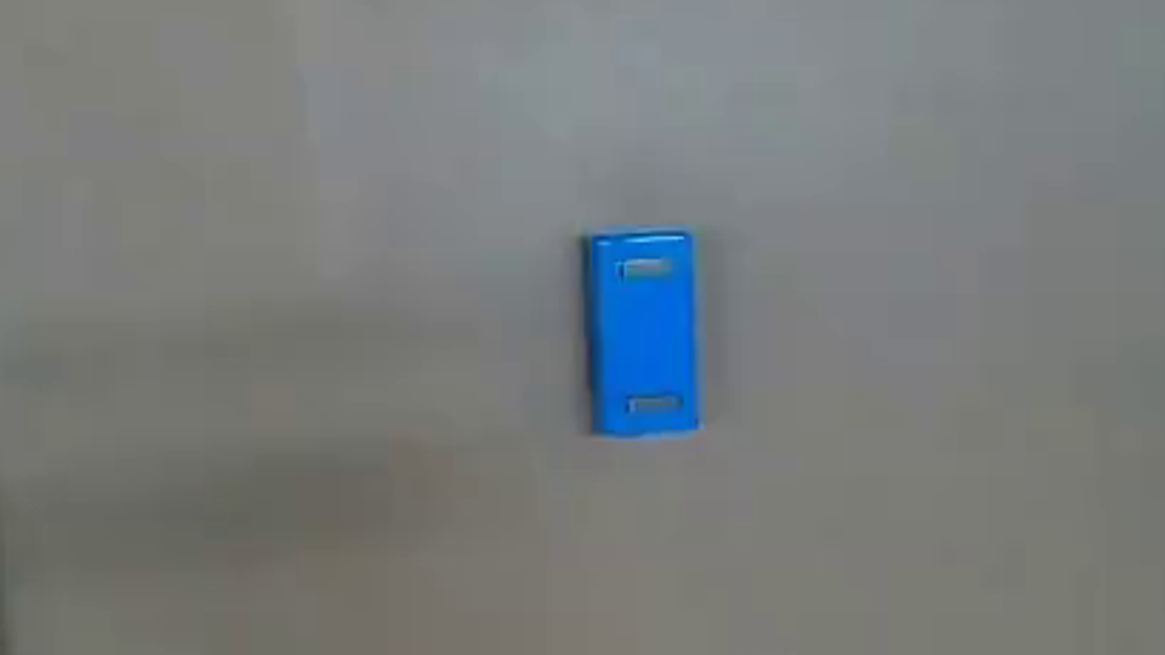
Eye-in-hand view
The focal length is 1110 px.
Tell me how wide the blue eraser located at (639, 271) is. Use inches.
About 2.2 in across.
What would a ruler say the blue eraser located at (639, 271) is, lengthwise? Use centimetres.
My estimate is 10.8 cm.
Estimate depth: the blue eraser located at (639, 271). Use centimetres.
About 57.6 cm.
